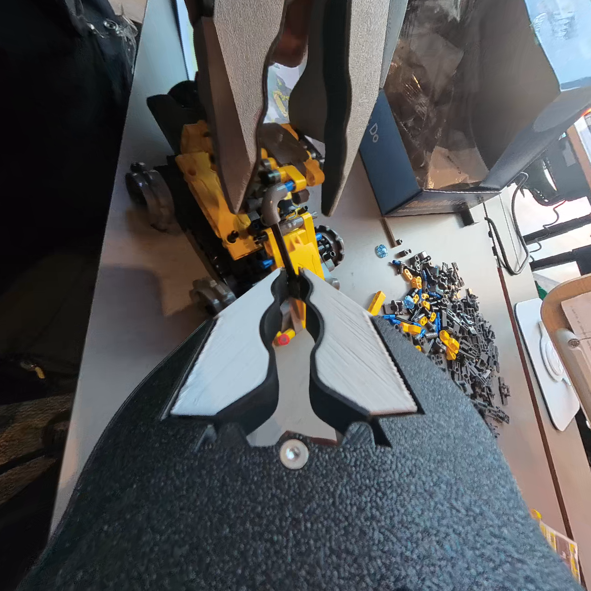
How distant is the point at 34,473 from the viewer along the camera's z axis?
20.57 inches

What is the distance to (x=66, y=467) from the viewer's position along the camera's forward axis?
0.125 metres

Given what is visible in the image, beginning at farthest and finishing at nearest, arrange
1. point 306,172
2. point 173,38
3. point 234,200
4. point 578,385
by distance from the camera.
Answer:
point 578,385, point 173,38, point 306,172, point 234,200

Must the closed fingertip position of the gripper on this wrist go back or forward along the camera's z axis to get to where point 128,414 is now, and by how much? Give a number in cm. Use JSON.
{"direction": "back", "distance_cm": 9.0}

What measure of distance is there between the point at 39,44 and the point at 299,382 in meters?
0.282

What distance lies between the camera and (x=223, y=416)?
0.063 metres

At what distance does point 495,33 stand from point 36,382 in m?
0.594

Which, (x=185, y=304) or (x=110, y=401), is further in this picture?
(x=185, y=304)

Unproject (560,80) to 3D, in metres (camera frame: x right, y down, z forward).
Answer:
(0.189, -0.153, 0.176)

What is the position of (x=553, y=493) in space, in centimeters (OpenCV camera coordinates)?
(38.1, 29.3, 36.6)

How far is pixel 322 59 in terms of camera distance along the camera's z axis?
12.6cm

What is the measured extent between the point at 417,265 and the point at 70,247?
371 mm

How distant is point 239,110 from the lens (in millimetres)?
95

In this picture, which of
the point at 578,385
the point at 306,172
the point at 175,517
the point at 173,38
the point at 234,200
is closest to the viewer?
the point at 175,517

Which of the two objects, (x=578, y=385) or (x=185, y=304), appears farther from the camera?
(x=578, y=385)

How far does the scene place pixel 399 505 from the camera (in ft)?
0.146

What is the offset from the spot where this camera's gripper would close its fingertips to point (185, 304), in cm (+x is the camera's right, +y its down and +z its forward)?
(-7.6, 2.1, 2.0)

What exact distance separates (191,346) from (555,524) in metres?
0.569

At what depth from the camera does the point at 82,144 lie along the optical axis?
18.7cm

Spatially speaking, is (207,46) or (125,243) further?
(125,243)

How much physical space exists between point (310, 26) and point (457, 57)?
1.012ft

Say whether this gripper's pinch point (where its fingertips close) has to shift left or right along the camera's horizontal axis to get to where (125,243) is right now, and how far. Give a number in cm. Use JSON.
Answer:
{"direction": "left", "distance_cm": 11.1}

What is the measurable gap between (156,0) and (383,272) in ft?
1.090

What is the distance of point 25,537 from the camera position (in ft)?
0.939

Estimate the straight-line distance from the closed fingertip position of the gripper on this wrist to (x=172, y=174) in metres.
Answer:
0.105

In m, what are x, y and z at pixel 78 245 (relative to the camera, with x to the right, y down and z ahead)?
(-0.194, -0.045, 0.222)

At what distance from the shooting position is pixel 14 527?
297mm
